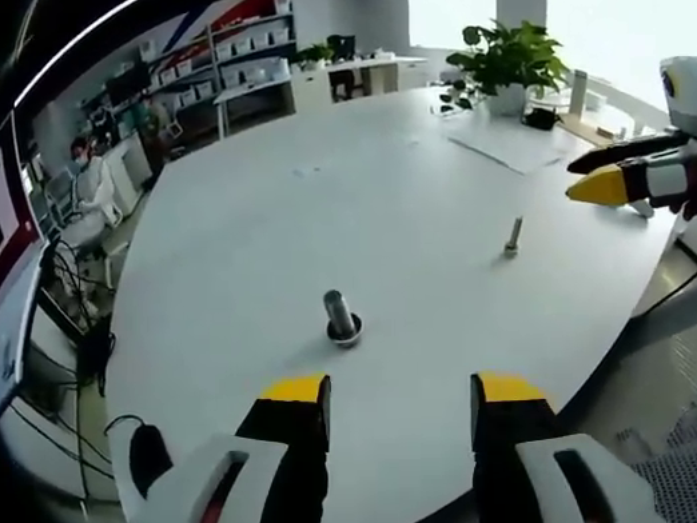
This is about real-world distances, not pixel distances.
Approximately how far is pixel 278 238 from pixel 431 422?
33.9cm

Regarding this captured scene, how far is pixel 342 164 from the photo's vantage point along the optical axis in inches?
23.28

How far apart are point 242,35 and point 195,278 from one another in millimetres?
5509

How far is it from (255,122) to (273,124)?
12.861 ft

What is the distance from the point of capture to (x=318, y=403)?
0.290 ft

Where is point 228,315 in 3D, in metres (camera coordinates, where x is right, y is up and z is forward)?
(-0.158, -0.070, 0.342)

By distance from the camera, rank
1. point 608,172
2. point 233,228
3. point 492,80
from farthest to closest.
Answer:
point 492,80 > point 233,228 > point 608,172

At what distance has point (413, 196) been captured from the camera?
45.9cm

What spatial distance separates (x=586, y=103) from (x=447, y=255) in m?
1.424

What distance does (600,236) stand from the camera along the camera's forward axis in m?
0.319

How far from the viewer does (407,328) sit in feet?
0.942

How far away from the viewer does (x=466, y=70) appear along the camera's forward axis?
0.674 meters

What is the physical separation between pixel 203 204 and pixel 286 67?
2.930 meters

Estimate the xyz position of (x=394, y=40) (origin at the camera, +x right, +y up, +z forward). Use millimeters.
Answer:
(582, 3602, 3542)

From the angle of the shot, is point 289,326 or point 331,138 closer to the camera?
point 289,326

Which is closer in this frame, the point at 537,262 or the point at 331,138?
the point at 537,262

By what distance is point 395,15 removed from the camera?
3.226 meters

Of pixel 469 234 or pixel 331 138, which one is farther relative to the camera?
pixel 331 138

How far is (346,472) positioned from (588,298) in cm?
33.6

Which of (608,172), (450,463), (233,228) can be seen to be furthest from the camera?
(233,228)

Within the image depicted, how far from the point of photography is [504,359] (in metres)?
0.238

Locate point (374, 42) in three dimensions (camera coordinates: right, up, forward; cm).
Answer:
(28.1, 390.1, 392.1)

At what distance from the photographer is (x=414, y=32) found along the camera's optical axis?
10.302 ft
